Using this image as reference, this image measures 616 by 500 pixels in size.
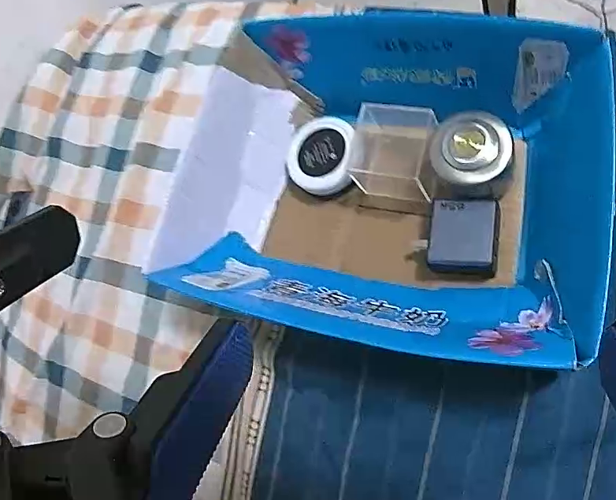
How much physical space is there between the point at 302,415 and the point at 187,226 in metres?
0.191

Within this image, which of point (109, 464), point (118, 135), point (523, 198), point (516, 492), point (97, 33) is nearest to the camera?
point (109, 464)

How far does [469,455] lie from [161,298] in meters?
0.341

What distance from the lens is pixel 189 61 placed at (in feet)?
1.932

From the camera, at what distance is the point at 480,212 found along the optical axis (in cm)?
36.1

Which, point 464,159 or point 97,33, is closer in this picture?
point 464,159

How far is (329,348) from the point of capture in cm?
42.0

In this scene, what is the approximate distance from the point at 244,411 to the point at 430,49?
361 mm

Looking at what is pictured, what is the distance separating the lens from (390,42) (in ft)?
1.231

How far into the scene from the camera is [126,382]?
1.644ft

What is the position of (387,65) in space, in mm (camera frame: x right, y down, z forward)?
(66, -159, 396)

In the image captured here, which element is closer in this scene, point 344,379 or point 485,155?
point 485,155

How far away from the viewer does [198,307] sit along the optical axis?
484 millimetres

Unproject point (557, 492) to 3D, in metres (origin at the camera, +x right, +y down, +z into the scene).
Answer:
(0.183, 0.201, 0.315)

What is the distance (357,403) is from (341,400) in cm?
1.4

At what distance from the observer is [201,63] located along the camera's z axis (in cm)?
57.9

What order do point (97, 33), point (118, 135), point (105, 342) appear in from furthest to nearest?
point (97, 33), point (118, 135), point (105, 342)

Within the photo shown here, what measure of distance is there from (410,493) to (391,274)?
19.0cm

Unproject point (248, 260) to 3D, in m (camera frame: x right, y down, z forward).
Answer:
(-0.056, 0.010, 0.453)

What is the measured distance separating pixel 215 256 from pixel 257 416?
151 mm

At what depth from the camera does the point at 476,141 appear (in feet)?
1.157

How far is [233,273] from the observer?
1.377 ft
